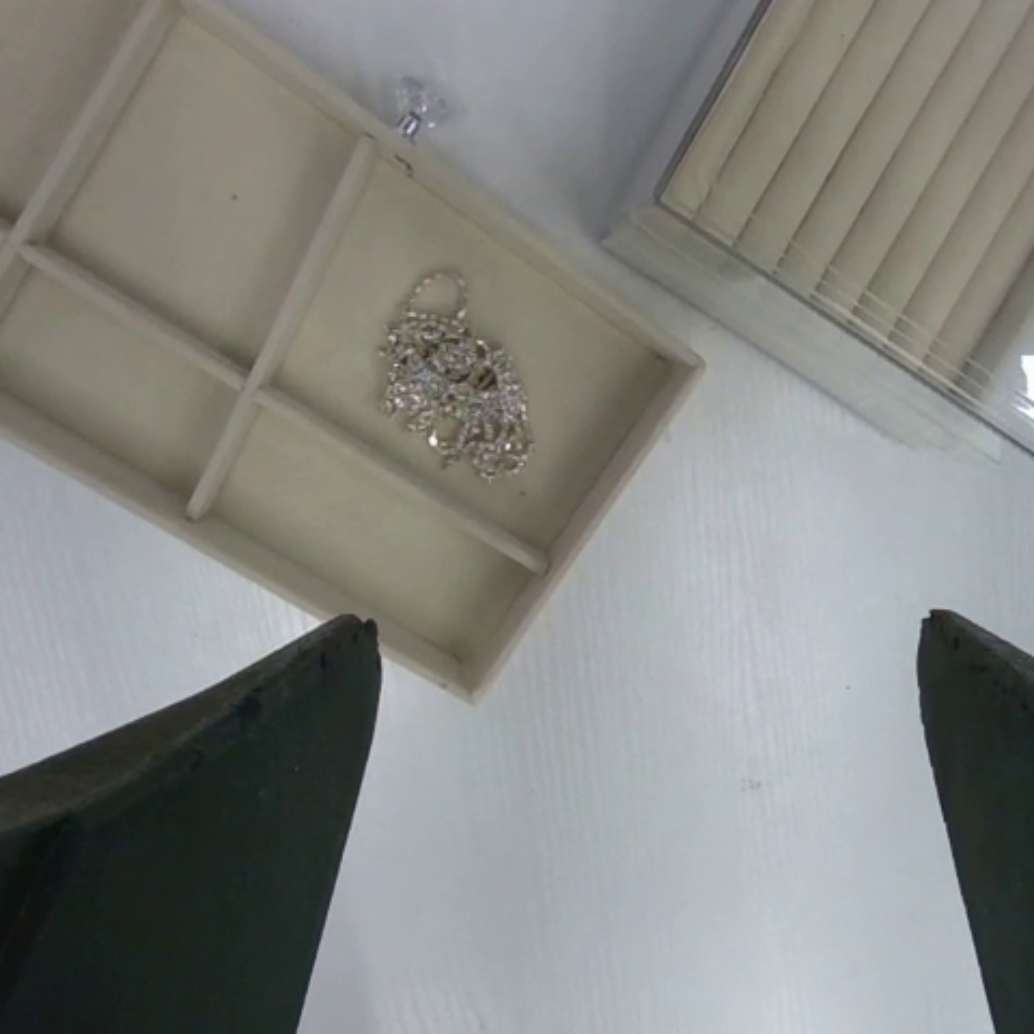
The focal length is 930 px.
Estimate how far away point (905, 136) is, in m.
0.314
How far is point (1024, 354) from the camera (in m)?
0.326
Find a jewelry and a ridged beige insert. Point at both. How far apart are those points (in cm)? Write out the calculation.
Jewelry: at (455, 386), depth ≈ 29.8 cm
Ridged beige insert: at (905, 128), depth ≈ 31.3 cm
Difference in the image plane ≈ 17.3 cm
Depth difference = 31.3 - 29.8 = 1.5 cm
Straight-line distance = √(difference in the image plane² + depth difference²) = √(17.3² + 1.5²) = 17.4 cm
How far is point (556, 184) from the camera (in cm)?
29.7
